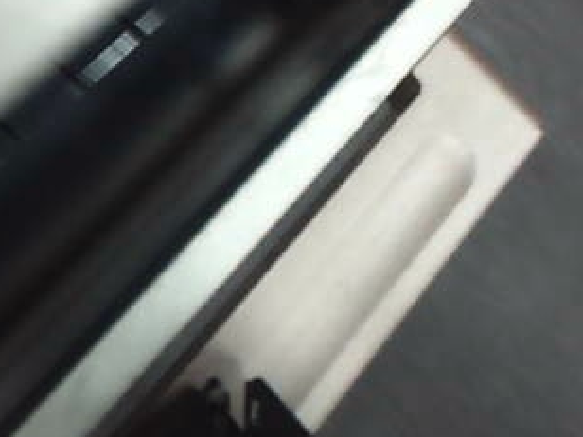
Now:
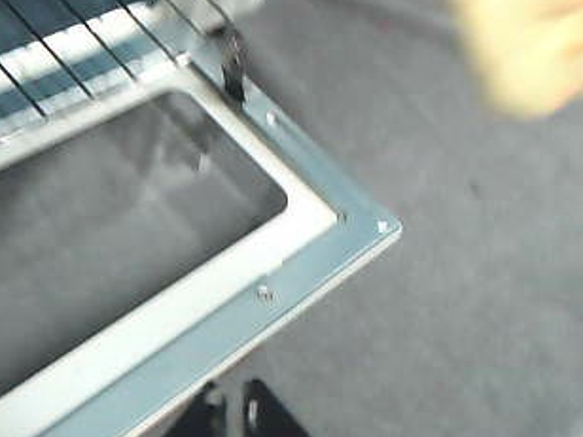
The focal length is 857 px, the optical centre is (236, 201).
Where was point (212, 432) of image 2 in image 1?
on the gripper
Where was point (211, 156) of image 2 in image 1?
hidden
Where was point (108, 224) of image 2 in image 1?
hidden
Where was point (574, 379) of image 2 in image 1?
out of view
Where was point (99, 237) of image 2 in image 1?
hidden
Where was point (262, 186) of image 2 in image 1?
hidden
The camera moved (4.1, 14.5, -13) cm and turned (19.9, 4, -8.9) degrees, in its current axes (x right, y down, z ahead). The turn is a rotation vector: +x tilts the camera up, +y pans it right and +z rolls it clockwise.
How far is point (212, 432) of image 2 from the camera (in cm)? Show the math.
In image 1: it moves with the camera, so can't triangulate
Estimated depth ≈ 10.2 cm
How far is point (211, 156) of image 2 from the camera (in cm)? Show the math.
In image 1: hidden, so can't triangulate
Estimated depth ≈ 46.0 cm
